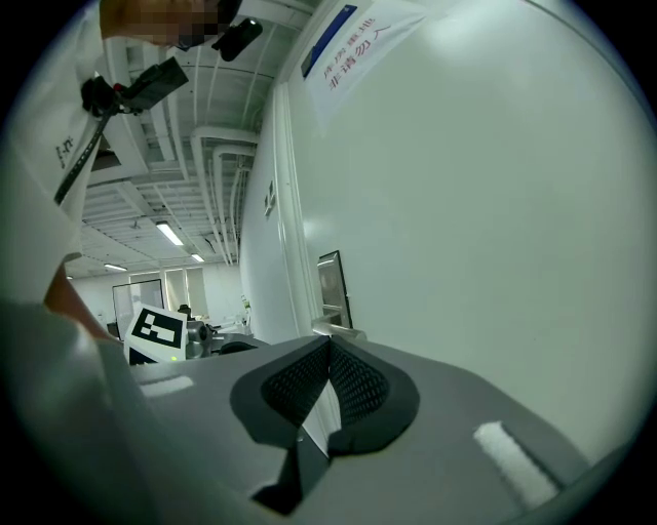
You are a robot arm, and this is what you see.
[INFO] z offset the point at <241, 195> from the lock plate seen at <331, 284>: 52.6 in
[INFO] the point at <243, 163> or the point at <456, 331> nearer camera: the point at <456, 331>
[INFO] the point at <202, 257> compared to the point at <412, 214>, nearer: the point at <412, 214>
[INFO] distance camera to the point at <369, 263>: 8.6 in
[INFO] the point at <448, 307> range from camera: 5.2 in
